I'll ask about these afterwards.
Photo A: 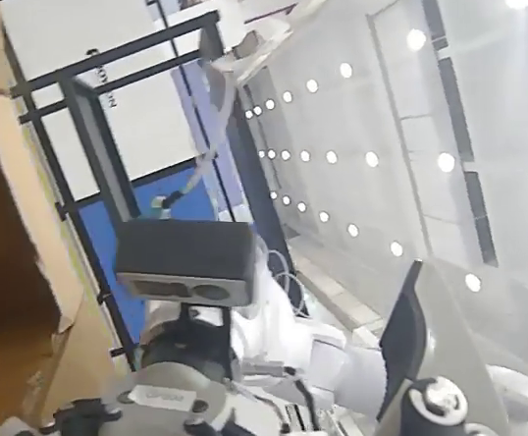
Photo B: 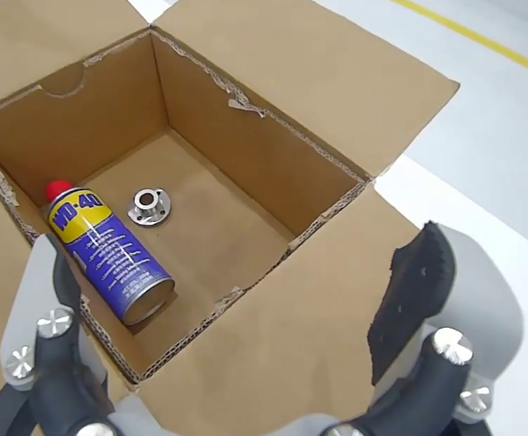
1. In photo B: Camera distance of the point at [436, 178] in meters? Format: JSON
{"result_m": 0.49}
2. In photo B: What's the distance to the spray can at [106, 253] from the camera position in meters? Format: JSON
{"result_m": 0.32}
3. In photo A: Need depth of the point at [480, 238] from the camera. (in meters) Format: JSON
{"result_m": 5.55}
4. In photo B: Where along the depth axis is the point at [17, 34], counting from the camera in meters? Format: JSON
{"result_m": 0.33}
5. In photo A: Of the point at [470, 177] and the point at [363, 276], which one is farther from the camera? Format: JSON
{"result": "point at [363, 276]"}
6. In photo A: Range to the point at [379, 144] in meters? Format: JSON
{"result_m": 6.12}
